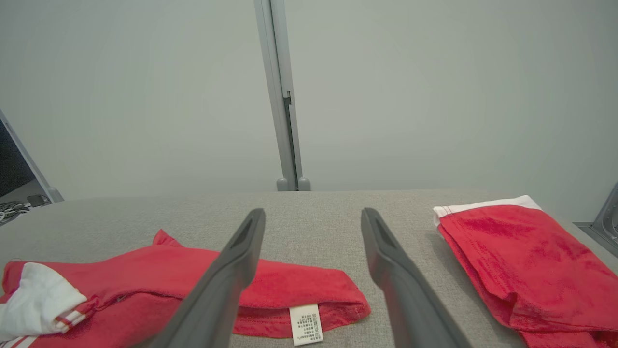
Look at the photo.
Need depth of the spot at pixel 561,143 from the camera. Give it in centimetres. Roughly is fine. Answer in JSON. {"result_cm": 62}
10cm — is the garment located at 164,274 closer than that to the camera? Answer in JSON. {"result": false}
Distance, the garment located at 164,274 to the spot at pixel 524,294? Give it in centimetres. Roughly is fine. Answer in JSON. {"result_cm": 31}
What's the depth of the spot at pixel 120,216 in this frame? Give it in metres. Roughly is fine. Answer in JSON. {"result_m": 0.43}
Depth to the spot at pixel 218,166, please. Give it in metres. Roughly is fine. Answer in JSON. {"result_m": 0.80}
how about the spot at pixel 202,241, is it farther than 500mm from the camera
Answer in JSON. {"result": false}
